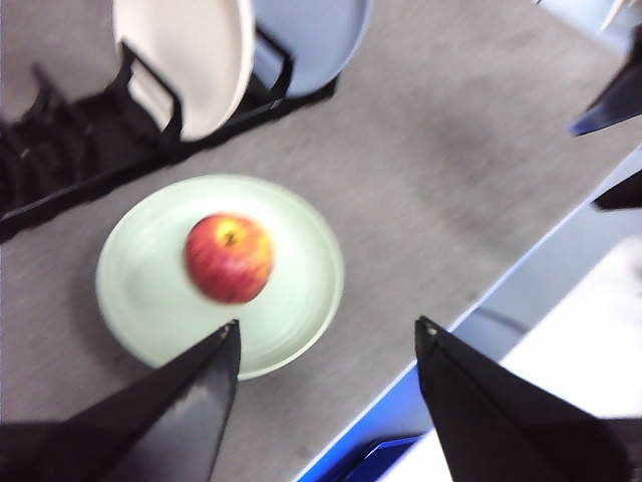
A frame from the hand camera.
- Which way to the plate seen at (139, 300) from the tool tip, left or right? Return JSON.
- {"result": "left"}
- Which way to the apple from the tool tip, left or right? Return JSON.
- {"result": "left"}
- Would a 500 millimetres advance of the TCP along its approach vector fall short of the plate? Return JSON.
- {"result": false}
